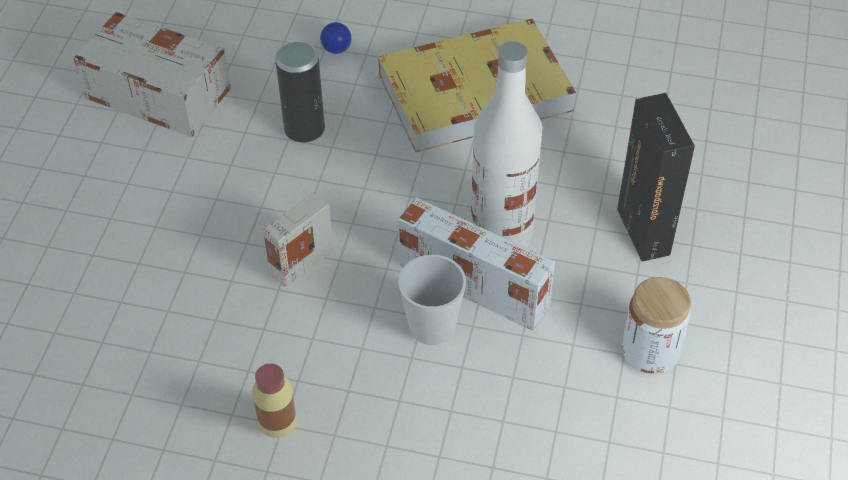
Query: How far into the scene is pixel (623,122), counting from the camera? Roughly is fine. Don't use digits.
Result: six feet
Query: What's the depth to the box at (654,176)? Roughly is fine. Don't use digits.
Result: five feet
Query: What depth would a depth sensor at the camera report for the bottle at (507,153)? Roughly is fine. Don't use digits.
Result: five feet
Query: Which one is more in the foreground, pixel (613,351) or the ball at (335,38)?
Result: pixel (613,351)
